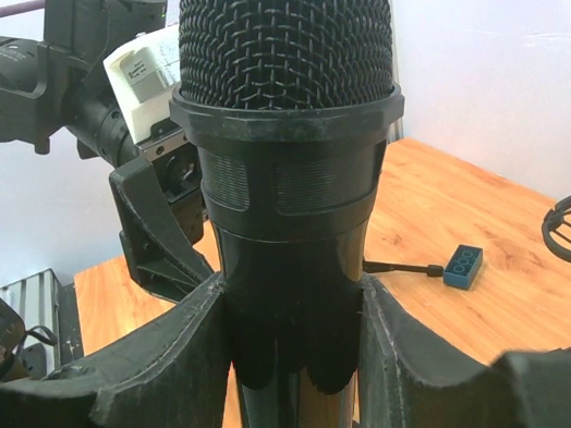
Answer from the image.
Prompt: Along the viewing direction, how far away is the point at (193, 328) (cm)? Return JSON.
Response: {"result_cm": 9.7}

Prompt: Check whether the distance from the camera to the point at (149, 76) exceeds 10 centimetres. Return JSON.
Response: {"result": true}

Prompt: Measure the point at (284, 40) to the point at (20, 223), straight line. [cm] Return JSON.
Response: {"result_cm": 82.9}

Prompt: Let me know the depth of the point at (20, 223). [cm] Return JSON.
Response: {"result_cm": 79.0}

